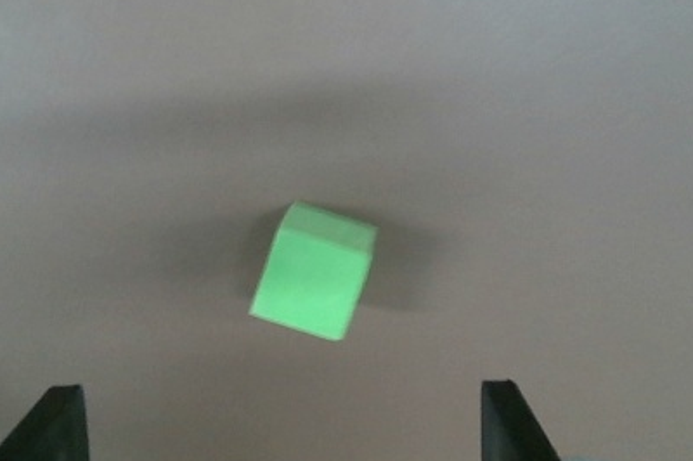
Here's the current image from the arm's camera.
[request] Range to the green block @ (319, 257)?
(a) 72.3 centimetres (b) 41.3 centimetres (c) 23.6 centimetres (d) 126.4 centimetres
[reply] (b) 41.3 centimetres
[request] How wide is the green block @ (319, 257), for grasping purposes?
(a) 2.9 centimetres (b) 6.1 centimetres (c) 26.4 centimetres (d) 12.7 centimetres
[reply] (b) 6.1 centimetres
